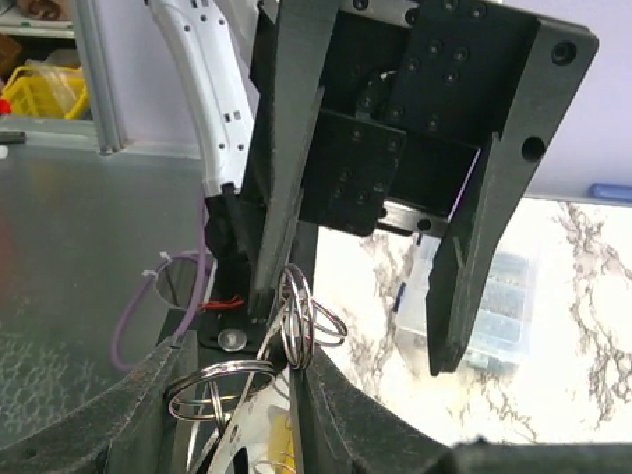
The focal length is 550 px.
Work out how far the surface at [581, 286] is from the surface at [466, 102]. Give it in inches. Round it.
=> 21in
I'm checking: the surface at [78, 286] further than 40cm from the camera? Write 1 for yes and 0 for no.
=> 1
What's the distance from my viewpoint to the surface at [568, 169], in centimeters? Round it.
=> 85cm
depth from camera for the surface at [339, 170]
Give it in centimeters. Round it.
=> 23cm
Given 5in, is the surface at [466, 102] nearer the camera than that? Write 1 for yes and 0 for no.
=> 0
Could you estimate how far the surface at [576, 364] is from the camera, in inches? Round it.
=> 23in
